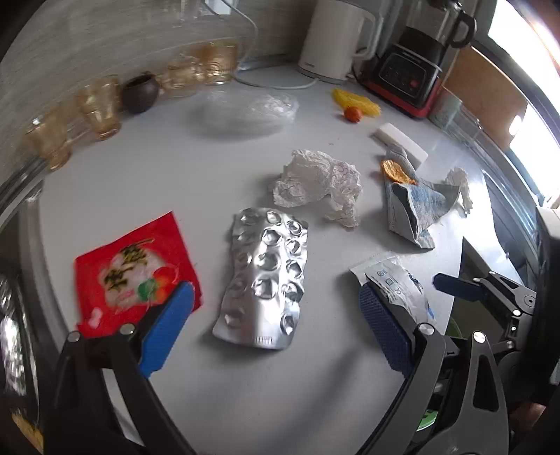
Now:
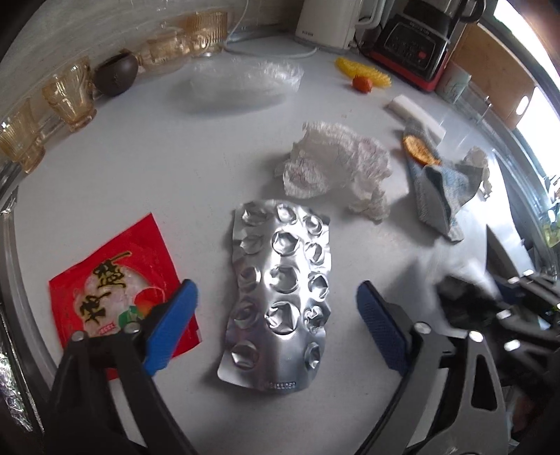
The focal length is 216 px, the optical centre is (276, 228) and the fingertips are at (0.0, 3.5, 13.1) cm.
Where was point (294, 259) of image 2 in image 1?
[277, 248]
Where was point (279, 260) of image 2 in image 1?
[266, 249]
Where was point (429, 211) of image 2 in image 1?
[397, 222]
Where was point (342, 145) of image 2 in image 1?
[321, 168]
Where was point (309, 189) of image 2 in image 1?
[293, 200]
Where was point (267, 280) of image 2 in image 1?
[256, 262]
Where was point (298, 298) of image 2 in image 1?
[277, 275]
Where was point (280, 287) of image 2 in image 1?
[265, 267]
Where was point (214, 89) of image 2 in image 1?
[224, 118]
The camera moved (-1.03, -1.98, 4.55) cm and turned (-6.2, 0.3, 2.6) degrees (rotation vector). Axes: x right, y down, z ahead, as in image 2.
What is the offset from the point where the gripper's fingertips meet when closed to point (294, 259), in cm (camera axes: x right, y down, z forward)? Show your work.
Same point in image 1: (277, 248)
Lens distortion: small
Without the rotation = (277, 248) rotated by (6.2, -0.3, -2.6) degrees = (276, 225)
Disparity in y = 225 - 259 = -34 px
Pixels from centre = 225 - 228 = -3 px
Depth = (focal length * move down - pixels from centre * move ahead) / disparity = (216 * (-1.98) - (-3) * 4.55) / (-34) = (-427.68 - (-13.65)) / (-34) = -414.03 / (-34) = 12.2 cm
Right of the camera = (x - centre x) * depth / focal length = (294 - 276) * 12.2 / 216 = 1.0 cm
Down from the camera = (y - centre y) * depth / focal length = (259 - 228) * 12.2 / 216 = 1.8 cm
From the fingertips = (right, down, depth) - fingertips = (1.0, 1.8, 12.2) - (0.0, 3.5, 13.1) = (1.0, -1.7, -0.9) cm
Between the fingers? no
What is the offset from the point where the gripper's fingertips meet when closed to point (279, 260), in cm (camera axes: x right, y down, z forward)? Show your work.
Same point in image 1: (266, 249)
Lens distortion: small
Without the rotation = (266, 249) rotated by (6.2, -0.3, -2.6) degrees = (265, 226)
Disparity in y = 226 - 260 = -34 px
Pixels from centre = 226 - 228 = -2 px
Depth = (focal length * move down - pixels from centre * move ahead) / disparity = (216 * (-1.98) - (-2) * 4.55) / (-34) = (-427.68 - (-9.1)) / (-34) = -418.58 / (-34) = 12.3 cm
Right of the camera = (x - centre x) * depth / focal length = (279 - 276) * 12.3 / 216 = 0.2 cm
Down from the camera = (y - centre y) * depth / focal length = (260 - 228) * 12.3 / 216 = 1.8 cm
From the fingertips = (right, down, depth) - fingertips = (0.2, 1.8, 12.3) - (0.0, 3.5, 13.1) = (0.2, -1.7, -0.8) cm
Between the fingers? maybe
